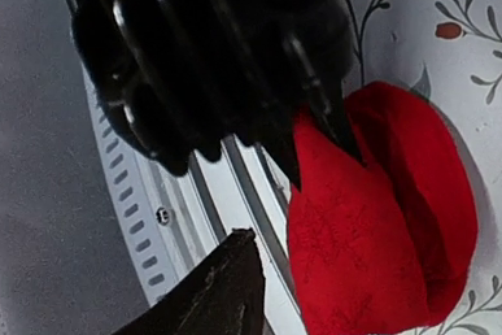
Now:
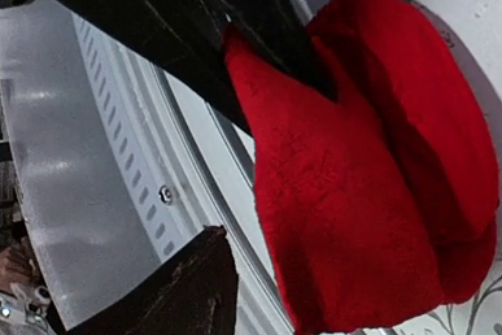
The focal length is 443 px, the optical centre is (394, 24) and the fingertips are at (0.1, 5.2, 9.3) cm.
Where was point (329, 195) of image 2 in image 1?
[360, 237]
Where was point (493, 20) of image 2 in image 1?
[489, 135]
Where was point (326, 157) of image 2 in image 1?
[363, 210]
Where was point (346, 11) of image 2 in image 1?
[377, 100]
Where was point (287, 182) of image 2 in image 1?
[327, 224]
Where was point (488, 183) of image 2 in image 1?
[468, 248]
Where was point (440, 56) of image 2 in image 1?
[449, 150]
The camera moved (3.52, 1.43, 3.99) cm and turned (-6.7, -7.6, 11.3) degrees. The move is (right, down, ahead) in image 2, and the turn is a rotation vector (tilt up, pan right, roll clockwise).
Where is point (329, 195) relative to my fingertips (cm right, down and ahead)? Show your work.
In image 1: (360, 237)
Lens distortion: significant, but it mostly cancels in the depth
Corrected for the turn = (360, 237) rotated by (6.7, 7.6, -11.3) degrees = (454, 174)
Disparity in x = 454 - 329 = 125 px
Pixels from centre = 454 - 394 = 60 px
Depth = (focal length * move right - pixels from centre * move ahead) / disparity = (443 * 3.52 - 60 * 3.99) / 125 = (1559.36 - 239.4) / 125 = 1319.96 / 125 = 10.6 cm
Right of the camera ~ -1.7 cm
Down from the camera ~ 4.3 cm
Offset = (right, down, depth) - fingertips = (-1.7, 4.3, 10.6) - (0.1, 5.2, 9.3) = (-1.8, -0.9, 1.3) cm
Between the fingers? no
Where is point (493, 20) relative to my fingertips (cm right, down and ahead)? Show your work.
In image 1: (489, 135)
Lens distortion: small
Corrected for the turn = (489, 135) rotated by (6.7, 7.6, -11.3) degrees = (565, 58)
Disparity in x = 565 - 493 = 72 px
Pixels from centre = 565 - 394 = 171 px
Depth = (focal length * move right - pixels from centre * move ahead) / disparity = (443 * 3.52 - 171 * 3.99) / 72 = (1559.36 - 682.29) / 72 = 877.07 / 72 = 12.2 cm
Right of the camera = (x - centre x) * depth / focal length = (493 - 394) * 12.2 / 443 = 2.7 cm
Down from the camera = (y - centre y) * depth / focal length = (20 - 24) * 12.2 / 443 = -0.1 cm
Offset = (right, down, depth) - fingertips = (2.7, -0.1, 12.2) - (0.1, 5.2, 9.3) = (2.6, -5.3, 2.9) cm
Between the fingers? no
